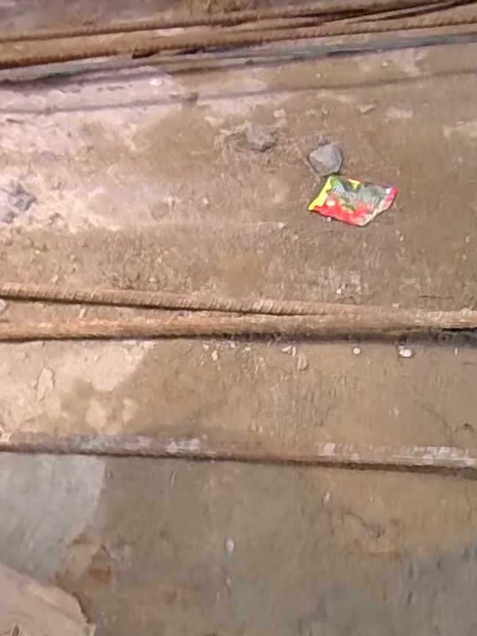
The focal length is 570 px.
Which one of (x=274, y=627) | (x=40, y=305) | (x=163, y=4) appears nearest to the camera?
(x=274, y=627)

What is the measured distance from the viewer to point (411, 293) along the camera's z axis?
1.480 ft

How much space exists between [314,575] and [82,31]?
69.1 cm

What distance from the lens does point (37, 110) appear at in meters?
0.655

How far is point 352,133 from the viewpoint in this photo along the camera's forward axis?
22.78 inches

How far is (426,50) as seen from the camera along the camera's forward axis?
624mm

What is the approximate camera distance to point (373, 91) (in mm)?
603

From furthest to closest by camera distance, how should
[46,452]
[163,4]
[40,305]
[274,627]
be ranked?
[163,4] > [40,305] > [46,452] > [274,627]

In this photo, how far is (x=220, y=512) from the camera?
36.1cm

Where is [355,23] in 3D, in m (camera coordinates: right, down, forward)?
(0.133, -0.337, 0.649)

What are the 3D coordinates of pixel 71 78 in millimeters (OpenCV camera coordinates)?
(-199, -285, 684)

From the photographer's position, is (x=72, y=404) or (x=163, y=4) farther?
(x=163, y=4)

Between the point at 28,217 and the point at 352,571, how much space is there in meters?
0.416

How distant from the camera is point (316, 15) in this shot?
26.08 inches

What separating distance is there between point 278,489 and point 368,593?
0.081 meters

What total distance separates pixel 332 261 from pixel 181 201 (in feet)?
0.527

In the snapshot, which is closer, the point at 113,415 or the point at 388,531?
the point at 388,531

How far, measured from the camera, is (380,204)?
519 millimetres

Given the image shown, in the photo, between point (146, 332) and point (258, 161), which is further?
point (258, 161)

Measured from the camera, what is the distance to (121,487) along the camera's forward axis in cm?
37.9

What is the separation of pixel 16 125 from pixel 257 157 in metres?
0.274

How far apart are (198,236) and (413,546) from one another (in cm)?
30.5

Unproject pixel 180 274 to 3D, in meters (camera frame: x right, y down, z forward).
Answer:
(-0.048, -0.037, 0.478)
